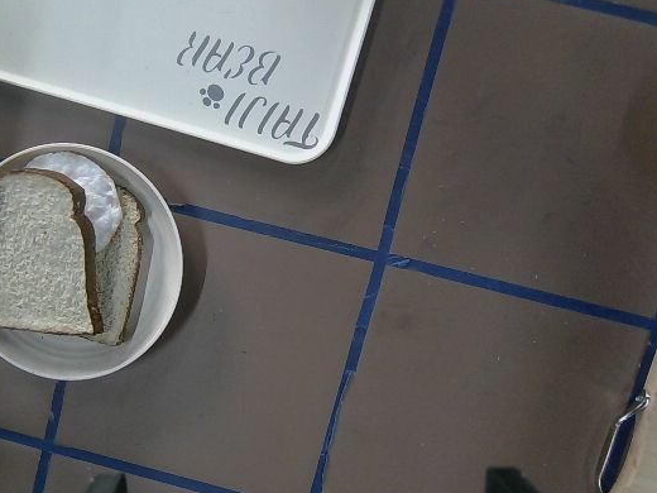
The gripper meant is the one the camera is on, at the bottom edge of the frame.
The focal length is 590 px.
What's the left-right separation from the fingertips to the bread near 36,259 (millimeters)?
left by 195 mm
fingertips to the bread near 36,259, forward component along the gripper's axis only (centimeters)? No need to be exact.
about 32 cm
